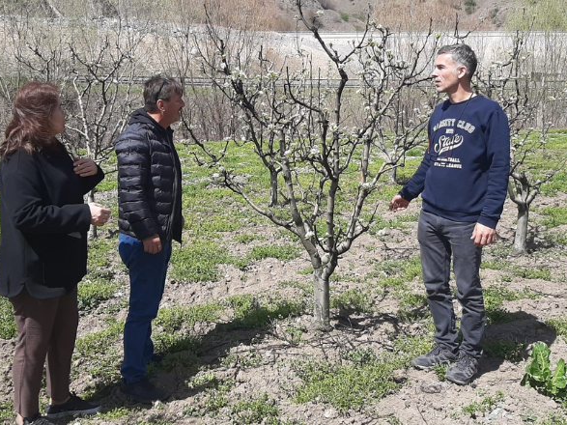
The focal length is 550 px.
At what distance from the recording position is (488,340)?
435 cm

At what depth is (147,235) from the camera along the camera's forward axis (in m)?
3.46

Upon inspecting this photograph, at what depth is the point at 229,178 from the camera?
4358mm

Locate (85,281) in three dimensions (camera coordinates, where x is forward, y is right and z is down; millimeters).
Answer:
(6148, -2259, 788)

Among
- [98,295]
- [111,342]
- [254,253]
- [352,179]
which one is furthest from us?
[352,179]

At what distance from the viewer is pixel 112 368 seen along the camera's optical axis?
420 cm

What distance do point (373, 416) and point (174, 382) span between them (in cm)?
147

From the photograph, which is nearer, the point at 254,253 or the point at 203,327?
the point at 203,327

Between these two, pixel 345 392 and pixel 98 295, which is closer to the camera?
pixel 345 392

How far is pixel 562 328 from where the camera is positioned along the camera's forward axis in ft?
14.6

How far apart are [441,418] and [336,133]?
1.98 m

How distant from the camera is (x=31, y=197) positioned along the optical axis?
9.73 ft

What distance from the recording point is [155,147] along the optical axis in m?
3.53

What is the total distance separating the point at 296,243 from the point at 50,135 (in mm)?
4682

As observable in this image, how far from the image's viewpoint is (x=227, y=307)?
17.5 feet

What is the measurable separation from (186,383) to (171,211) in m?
1.30

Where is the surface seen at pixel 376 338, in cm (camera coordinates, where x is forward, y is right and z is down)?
(455, 77, 104)

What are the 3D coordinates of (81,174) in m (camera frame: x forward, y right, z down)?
(3.38, -1.27, -0.24)

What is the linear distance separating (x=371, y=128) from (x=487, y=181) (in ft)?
3.18

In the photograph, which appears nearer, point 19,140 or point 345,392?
point 19,140

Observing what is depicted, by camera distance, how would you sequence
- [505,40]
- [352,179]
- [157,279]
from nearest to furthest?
[157,279] → [352,179] → [505,40]

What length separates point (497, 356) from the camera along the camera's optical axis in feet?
13.6

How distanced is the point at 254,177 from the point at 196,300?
6.16 meters
